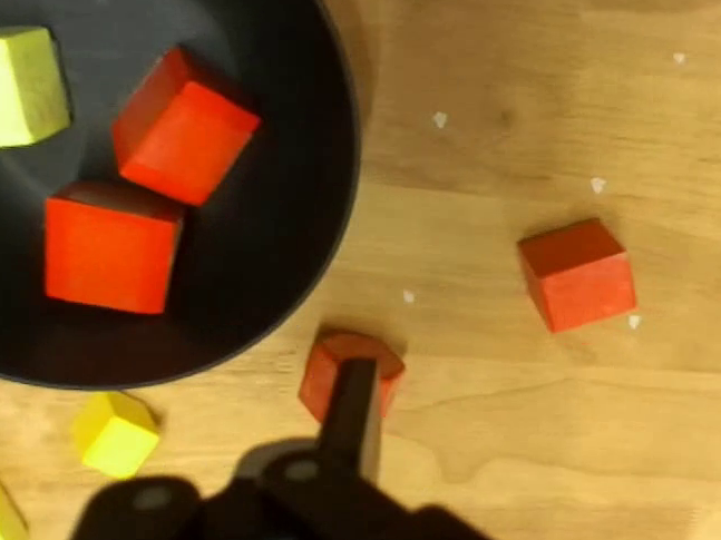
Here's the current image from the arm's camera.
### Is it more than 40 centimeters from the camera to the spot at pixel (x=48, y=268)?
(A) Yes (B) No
(B)

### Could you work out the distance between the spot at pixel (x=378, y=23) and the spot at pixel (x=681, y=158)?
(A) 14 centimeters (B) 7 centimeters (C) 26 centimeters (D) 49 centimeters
(A)

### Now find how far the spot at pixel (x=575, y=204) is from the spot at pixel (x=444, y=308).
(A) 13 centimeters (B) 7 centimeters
(B)

